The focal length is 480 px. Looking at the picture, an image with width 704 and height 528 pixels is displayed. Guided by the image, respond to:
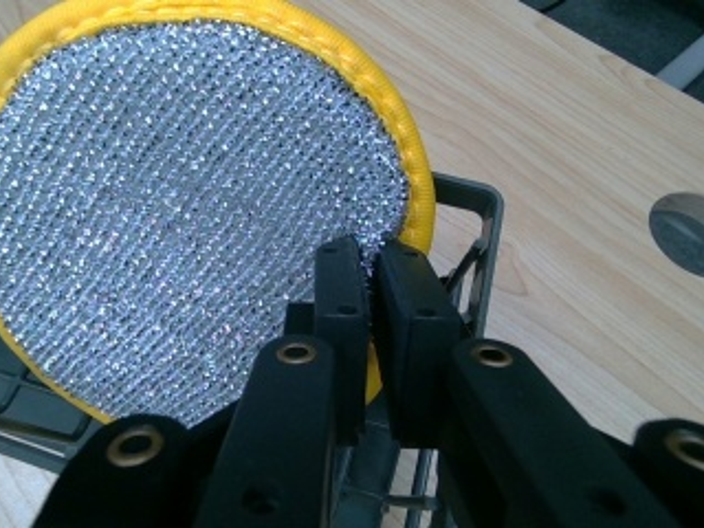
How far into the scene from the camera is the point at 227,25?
8.7cm

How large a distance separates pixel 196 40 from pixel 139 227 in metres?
0.04

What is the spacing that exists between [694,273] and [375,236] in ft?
0.68

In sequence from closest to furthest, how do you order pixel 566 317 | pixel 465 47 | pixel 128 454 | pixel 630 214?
pixel 128 454
pixel 566 317
pixel 630 214
pixel 465 47

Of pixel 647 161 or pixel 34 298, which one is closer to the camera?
pixel 34 298

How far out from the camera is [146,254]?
4.09 inches

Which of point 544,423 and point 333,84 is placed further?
point 333,84

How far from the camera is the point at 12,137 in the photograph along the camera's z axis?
0.09 metres

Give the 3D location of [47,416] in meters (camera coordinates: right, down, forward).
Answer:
(-0.115, 0.058, 0.173)

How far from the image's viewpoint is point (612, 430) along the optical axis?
20.0 centimetres

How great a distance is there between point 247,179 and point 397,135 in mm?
31

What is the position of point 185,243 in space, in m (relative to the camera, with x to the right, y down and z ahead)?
(-0.037, -0.005, 0.103)

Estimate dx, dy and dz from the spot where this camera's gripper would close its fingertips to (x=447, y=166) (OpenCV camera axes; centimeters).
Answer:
(4.8, -5.8, 14.4)

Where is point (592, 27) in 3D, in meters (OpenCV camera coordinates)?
(0.642, -0.633, 1.304)

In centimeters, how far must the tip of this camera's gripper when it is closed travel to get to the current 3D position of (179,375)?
5.1

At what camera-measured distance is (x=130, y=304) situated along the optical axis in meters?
0.11

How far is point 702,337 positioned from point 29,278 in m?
0.26

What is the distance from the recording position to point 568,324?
22.0 centimetres

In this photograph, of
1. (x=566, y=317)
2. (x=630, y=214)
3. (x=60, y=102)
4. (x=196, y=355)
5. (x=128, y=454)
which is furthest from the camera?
(x=630, y=214)

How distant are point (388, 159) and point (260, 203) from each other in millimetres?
28

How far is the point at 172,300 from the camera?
111 mm

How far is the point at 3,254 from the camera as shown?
0.10 m

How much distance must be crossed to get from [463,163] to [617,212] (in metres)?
0.08

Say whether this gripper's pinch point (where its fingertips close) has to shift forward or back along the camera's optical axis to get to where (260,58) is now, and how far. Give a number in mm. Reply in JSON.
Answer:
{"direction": "back", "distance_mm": 23}

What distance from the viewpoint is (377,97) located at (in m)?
0.09

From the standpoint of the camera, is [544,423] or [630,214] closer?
[544,423]

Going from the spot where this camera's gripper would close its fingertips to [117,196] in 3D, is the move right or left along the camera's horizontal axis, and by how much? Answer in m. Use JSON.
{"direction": "left", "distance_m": 0.052}
